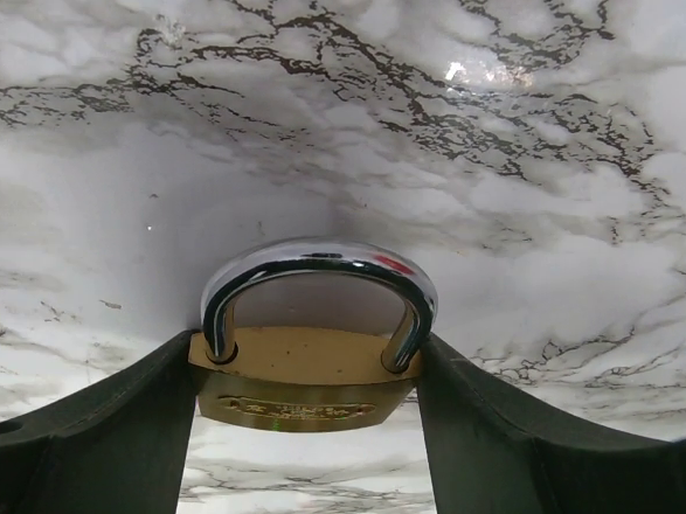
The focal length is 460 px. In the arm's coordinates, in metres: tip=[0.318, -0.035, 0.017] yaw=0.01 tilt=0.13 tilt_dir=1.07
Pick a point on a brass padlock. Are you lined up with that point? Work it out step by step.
Brass padlock: pixel (303, 387)
Going straight down, the gripper lands at: (309, 338)
Offset right in the picture ≈ -0.002 m
Offset up in the picture ≈ 0.012 m, after correcting for the viewing angle (in raw pixels, the point is below the landing spot)
Picture right, in the arm's axes = (cos(yaw), sin(yaw)) = (cos(0.01), sin(0.01)) = (1.000, 0.010)
Picture up, in the arm's axes = (-sin(yaw), cos(yaw)) = (-0.010, 1.000)
Move = offset right · picture right + offset up · picture up = -0.002 · (1.000, 0.010) + 0.012 · (-0.010, 1.000) = (-0.002, 0.012) m
Goal = tip + move = (0.318, -0.035) + (-0.002, 0.012) = (0.316, -0.023) m
Length of the move = √((-0.002)² + 0.012²) = 0.012 m
Lined up (within 0.02 m)? 0.012 < 0.02, so yes
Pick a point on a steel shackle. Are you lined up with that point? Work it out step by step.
Steel shackle: pixel (317, 266)
Going straight down, the gripper lands at: (309, 338)
Offset right in the picture ≈ 0.003 m
Offset up in the picture ≈ 0.057 m
Picture right, in the arm's axes = (cos(yaw), sin(yaw)) = (cos(0.01), sin(0.01)) = (1.000, 0.010)
Picture up, in the arm's axes = (-sin(yaw), cos(yaw)) = (-0.010, 1.000)
Move = offset right · picture right + offset up · picture up = 0.003 · (1.000, 0.010) + 0.057 · (-0.010, 1.000) = (0.002, 0.057) m
Goal = tip + move = (0.318, -0.035) + (0.002, 0.057) = (0.320, 0.022) m
Length of the move = √(0.002² + 0.057²) = 0.057 m
Lined up (within 0.02 m)? 0.057 ≥ 0.02, so no
